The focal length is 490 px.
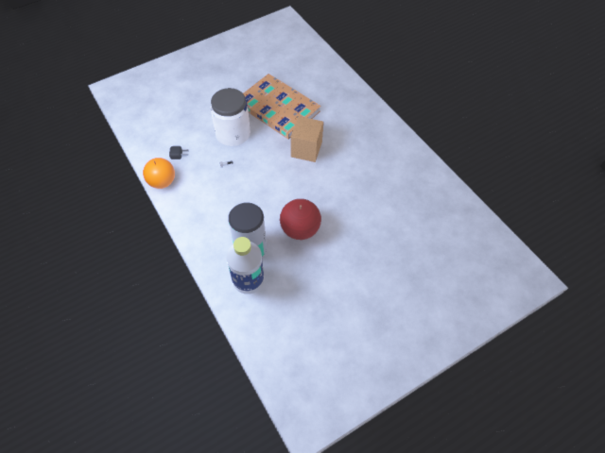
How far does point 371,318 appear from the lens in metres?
0.925

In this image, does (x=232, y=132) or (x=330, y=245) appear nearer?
(x=330, y=245)

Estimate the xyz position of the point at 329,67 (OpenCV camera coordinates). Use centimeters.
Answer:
(6.9, -41.2, 127.5)

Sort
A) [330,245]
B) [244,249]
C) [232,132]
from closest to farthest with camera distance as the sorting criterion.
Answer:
[244,249], [330,245], [232,132]

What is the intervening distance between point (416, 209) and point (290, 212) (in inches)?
11.04

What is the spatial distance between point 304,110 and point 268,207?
0.274 metres

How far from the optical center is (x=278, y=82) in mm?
1217

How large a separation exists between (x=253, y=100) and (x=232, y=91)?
0.120 meters

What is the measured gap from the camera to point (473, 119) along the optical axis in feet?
6.806

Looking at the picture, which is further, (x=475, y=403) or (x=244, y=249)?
(x=475, y=403)

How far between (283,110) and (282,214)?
0.321 metres

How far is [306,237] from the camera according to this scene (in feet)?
3.188

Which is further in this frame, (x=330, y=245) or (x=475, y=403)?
(x=475, y=403)

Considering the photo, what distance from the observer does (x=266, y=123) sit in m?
1.166

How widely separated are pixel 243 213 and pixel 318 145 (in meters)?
0.286

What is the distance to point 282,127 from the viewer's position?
1.140m

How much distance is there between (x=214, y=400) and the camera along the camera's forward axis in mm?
1470

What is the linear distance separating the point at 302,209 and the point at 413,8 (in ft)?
6.230

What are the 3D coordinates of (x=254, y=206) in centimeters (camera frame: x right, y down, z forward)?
(-8.9, -3.8, 90.4)

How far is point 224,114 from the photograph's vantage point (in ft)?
3.426

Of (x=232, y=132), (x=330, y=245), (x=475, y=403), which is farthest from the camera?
(x=475, y=403)

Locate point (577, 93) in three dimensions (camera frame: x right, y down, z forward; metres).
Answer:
(1.165, -0.566, 2.157)

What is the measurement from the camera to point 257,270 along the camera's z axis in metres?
0.881
